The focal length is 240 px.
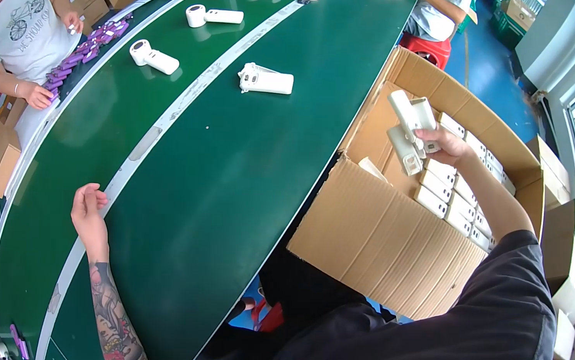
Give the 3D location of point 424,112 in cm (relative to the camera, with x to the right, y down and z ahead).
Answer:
(27.6, -13.4, 40.5)

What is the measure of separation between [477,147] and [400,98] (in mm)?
416

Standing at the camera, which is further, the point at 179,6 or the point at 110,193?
the point at 179,6

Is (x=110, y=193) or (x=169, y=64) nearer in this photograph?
(x=110, y=193)

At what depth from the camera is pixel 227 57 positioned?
490 mm

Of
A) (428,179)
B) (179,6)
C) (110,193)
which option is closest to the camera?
(110,193)

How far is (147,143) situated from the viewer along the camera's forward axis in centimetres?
41.3

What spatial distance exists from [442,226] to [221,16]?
0.738 m

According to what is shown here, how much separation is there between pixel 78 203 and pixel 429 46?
162.6 centimetres

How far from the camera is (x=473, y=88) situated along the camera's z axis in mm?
1487

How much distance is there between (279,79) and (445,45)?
1.301 meters

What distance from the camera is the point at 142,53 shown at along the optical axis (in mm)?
459

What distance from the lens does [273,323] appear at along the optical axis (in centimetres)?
54.4

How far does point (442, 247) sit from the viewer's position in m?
0.375

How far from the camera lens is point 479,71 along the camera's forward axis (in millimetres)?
1619

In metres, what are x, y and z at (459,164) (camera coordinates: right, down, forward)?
(0.339, -0.030, 0.376)

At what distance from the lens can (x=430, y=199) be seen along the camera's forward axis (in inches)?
20.40

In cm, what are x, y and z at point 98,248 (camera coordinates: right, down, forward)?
(-31.5, 11.6, 29.2)

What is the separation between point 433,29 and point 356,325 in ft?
4.478

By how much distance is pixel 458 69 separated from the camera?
1.521 meters

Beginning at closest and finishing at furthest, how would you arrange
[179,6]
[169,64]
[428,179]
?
[169,64]
[428,179]
[179,6]

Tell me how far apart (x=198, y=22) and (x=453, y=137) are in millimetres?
704
